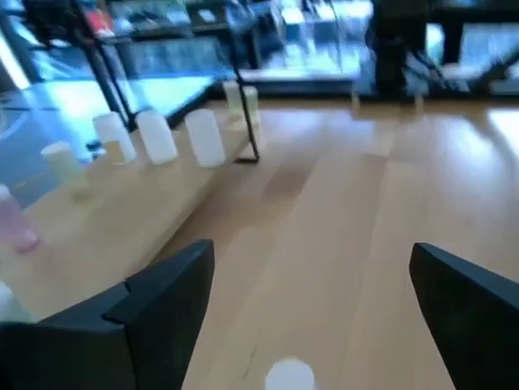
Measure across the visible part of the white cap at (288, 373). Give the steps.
Actual span ≈ 2.4 cm
Endpoints: (268, 373), (313, 373)
Span in the image = 313 - 268 = 45 px
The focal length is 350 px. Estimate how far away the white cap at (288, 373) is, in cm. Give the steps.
Distance from the camera = focal length × actual span / span in the image = 350 × 2.4 / 45 = 18.7 cm
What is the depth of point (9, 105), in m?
3.830
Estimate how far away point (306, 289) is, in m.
0.308
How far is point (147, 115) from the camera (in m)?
0.409
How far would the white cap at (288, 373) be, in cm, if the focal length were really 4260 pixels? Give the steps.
Distance from the camera = focal length × actual span / span in the image = 4260 × 2.4 / 45 = 227.2 cm
